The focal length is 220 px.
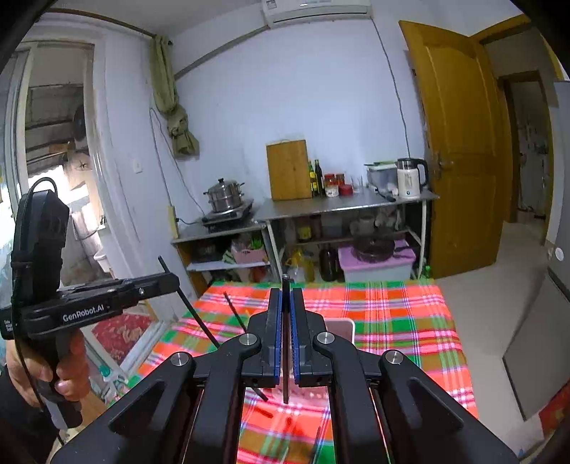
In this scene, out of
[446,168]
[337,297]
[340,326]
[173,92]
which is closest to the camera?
[340,326]

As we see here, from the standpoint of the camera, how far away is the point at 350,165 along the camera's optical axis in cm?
157.5

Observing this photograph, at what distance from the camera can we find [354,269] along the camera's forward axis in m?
1.371

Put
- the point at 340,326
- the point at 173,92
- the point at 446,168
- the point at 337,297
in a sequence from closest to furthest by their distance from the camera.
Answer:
the point at 340,326 < the point at 337,297 < the point at 446,168 < the point at 173,92

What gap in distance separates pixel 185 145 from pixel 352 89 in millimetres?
1387

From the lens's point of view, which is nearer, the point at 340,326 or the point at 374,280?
the point at 340,326

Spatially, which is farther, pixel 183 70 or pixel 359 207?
pixel 183 70

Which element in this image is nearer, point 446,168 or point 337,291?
point 337,291

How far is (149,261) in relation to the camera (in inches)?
49.95

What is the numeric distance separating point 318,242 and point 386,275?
571mm

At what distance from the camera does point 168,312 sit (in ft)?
4.594

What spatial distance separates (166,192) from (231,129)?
0.705m

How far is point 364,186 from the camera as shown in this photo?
63.40 inches

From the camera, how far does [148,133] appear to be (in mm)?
1239

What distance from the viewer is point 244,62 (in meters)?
1.368

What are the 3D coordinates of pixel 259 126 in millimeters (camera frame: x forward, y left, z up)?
(1573, 193, 821)

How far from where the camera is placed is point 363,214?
5.338ft

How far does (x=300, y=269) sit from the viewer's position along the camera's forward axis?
1654mm

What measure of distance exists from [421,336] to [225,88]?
193.7 centimetres

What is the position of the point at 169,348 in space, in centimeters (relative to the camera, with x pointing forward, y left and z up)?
(47.7, 31.5, -31.2)

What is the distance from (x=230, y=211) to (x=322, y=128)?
0.914 m

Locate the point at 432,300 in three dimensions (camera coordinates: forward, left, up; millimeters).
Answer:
(460, -386, -173)

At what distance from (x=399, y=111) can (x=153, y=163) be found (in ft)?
6.122
